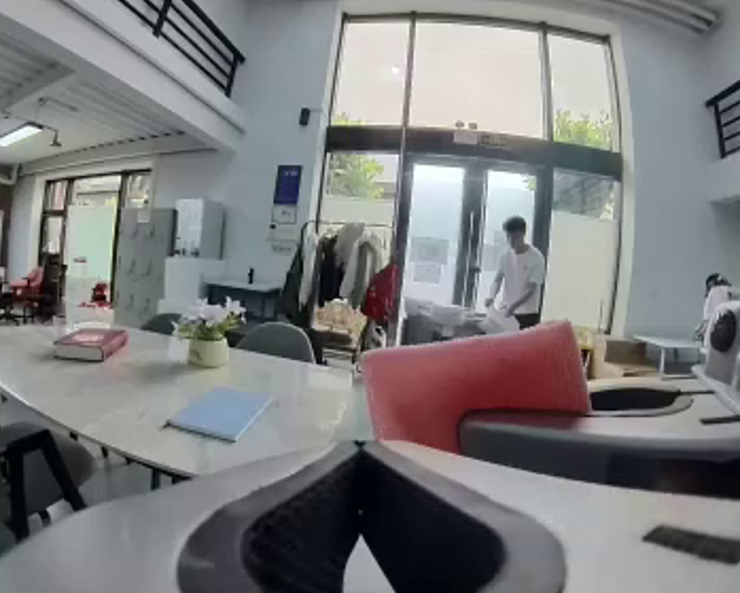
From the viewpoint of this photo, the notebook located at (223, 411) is sixty-one centimetres away.
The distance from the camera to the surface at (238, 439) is fifty-three centimetres.
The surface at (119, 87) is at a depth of one hundred eighty-seven centimetres.
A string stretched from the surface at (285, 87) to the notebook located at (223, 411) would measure four hundred centimetres.
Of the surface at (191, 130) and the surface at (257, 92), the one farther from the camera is the surface at (257, 92).
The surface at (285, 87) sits three hundred thirty-nine centimetres from the camera.
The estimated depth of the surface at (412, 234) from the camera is three hundred fifty-nine centimetres.
